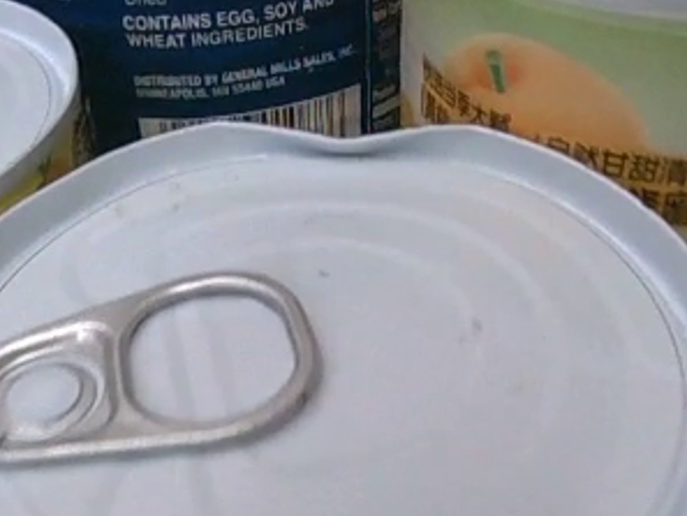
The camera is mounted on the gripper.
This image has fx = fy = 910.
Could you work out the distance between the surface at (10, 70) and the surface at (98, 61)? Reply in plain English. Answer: From the surface at (10, 70) to the surface at (98, 61) it is 2.0 cm.
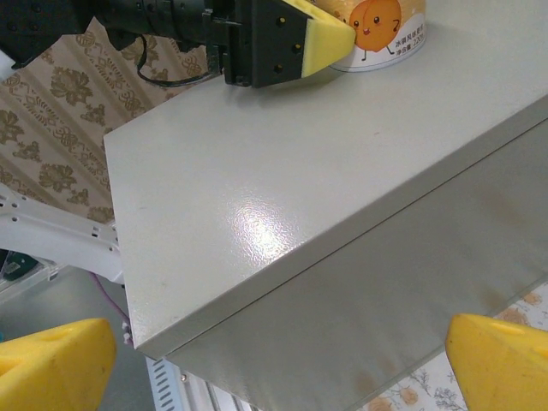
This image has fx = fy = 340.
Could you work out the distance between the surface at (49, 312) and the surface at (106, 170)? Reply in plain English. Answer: From the surface at (49, 312) to the surface at (106, 170) it is 31.0 cm.
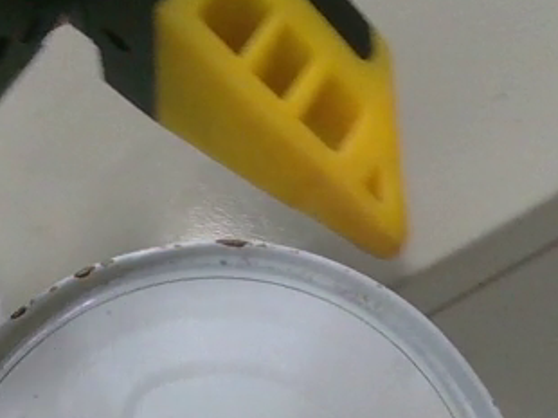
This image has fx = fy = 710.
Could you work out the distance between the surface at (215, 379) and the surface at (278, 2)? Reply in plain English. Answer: From the surface at (215, 379) to the surface at (278, 2) it is 6.5 cm.
